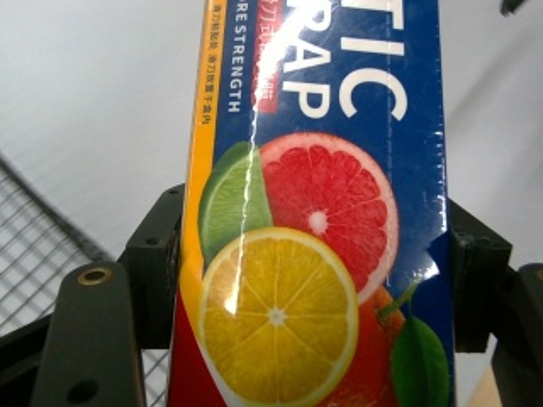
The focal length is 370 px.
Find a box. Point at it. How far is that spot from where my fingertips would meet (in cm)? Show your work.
Where the fingertips would meet: at (294, 210), depth ~ 11.2 cm
Box: at (313, 323), depth ~ 7.0 cm
Forward = object depth - fingertip depth = 7.0 - 11.2 = -4.2 cm
Right of the fingertips ~ 0.0 cm
Down from the fingertips ~ 2.1 cm
Straight-line distance = sqrt(forward**2 + right**2 + down**2) = sqrt((-4.2)**2 + 0.0**2 + 2.1**2) = 4.7 cm
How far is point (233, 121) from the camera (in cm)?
8.0
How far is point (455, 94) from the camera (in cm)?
29.6
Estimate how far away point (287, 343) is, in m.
0.069
